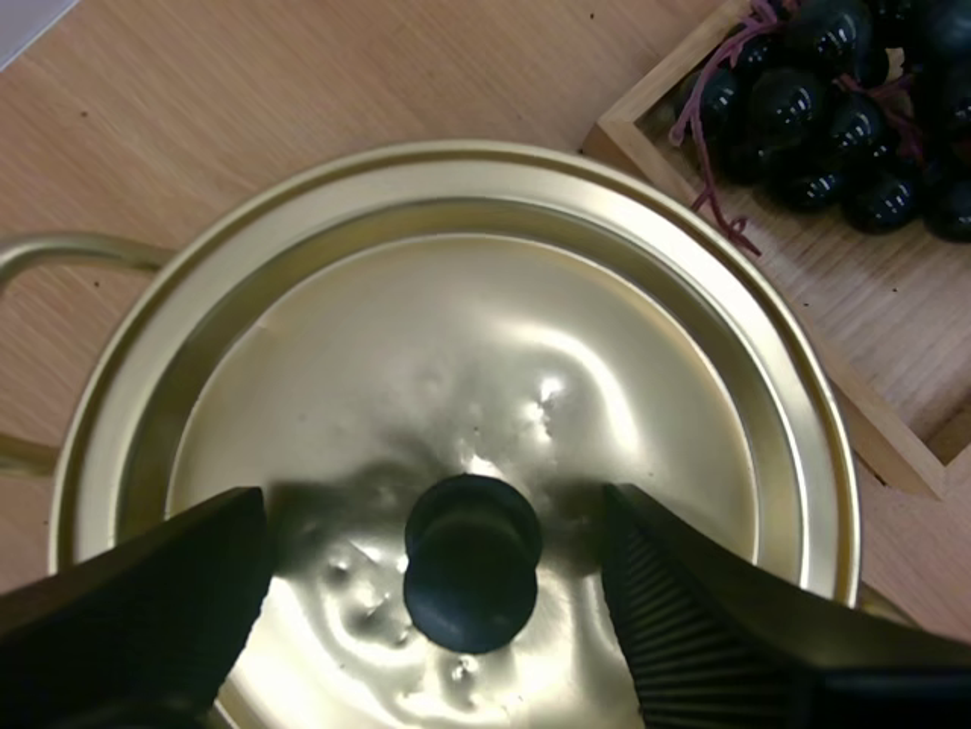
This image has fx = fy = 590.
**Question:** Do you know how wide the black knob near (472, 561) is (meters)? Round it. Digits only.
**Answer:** 0.02

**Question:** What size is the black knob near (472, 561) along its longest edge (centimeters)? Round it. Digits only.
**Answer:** 3

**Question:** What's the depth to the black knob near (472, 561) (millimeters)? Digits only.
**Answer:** 97

